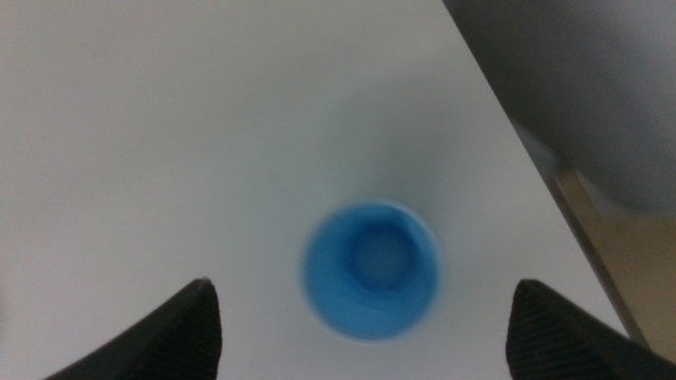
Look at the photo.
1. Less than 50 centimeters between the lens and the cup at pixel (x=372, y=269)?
yep
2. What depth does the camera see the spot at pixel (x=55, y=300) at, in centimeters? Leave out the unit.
33.7
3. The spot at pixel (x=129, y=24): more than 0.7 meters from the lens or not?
nope
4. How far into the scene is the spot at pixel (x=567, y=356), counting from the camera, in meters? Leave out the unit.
0.091
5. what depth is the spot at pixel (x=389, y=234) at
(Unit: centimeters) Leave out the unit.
29.9
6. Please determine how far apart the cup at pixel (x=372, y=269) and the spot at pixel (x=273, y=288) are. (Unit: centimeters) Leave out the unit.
6.7
